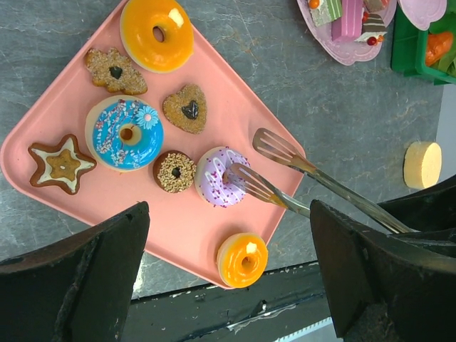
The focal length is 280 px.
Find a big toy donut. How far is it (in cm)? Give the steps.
Position in the image: (162, 53)
Opposite edges: (121, 36), (192, 36)
Span in the image = 192 - 121 = 71 px
True span ≈ 6.5 cm
Distance from the camera = focal length * true span / span in the image = 280 * 6.5 / 71 = 25.6 cm
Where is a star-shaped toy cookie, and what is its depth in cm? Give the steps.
Position in the image: (62, 164)
Opposite edges: (61, 139), (64, 190)
Span in the image = sqrt((64 - 61)^2 + (190 - 139)^2) = 51 px
True span ≈ 4.4 cm
Distance from the camera = focal length * true span / span in the image = 280 * 4.4 / 51 = 24.2 cm
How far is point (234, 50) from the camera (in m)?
0.336
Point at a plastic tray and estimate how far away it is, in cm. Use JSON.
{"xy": [410, 40], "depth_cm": 50.3}
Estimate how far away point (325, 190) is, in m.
0.469
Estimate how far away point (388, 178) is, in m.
0.590
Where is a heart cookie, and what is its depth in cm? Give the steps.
Position in the image: (184, 107)
Opposite edges: (177, 93), (201, 131)
Span in the image = sqrt((201 - 177)^2 + (131 - 93)^2) = 45 px
True span ≈ 4.7 cm
Distance from the camera = focal length * true span / span in the image = 280 * 4.7 / 45 = 29.2 cm
